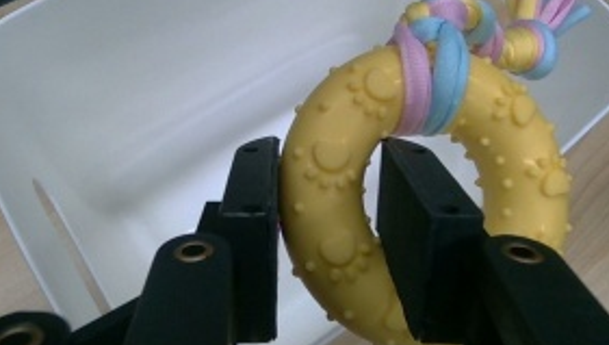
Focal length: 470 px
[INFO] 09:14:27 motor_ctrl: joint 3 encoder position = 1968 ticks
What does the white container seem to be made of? It seems to be made of plastic.
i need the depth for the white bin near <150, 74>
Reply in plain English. It's roughly 27.3 cm from the lens.
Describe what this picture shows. A black gripper is around one side of a yellow ring with raised paw prints and a colorful cord tied to it, above a white container.
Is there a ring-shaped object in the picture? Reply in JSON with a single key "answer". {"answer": "yes"}
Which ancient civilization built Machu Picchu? Machu Picchu was built by the Inca.
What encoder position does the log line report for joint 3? The log line reports 1968 ticks.
